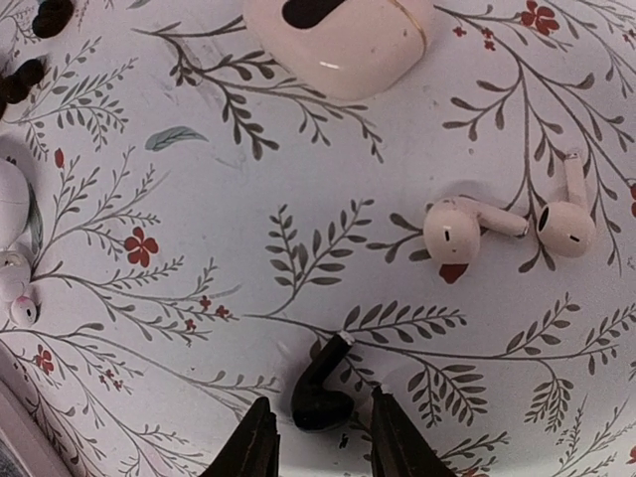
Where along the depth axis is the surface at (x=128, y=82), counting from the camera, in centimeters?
11cm.
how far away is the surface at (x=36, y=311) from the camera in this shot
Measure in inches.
5in.
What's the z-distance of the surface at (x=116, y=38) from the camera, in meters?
0.11m.
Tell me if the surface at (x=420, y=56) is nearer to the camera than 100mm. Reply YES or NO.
YES.
